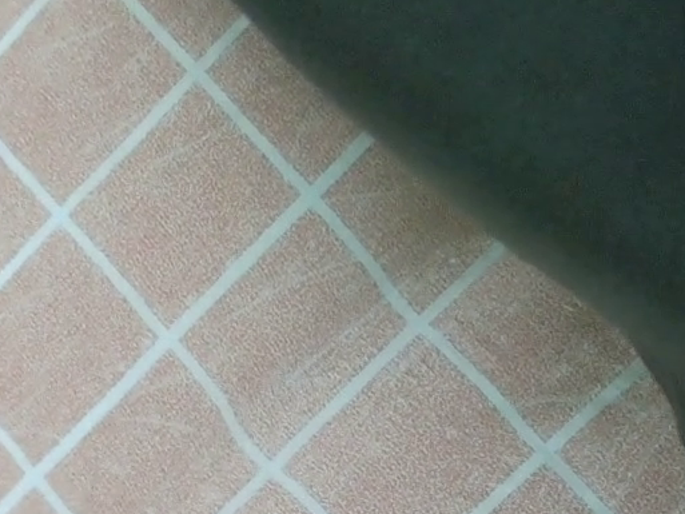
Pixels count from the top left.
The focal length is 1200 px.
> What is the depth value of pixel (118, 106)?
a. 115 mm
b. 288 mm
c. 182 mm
b
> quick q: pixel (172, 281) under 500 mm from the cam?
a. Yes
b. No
a
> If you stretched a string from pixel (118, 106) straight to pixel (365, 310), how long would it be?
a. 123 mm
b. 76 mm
b
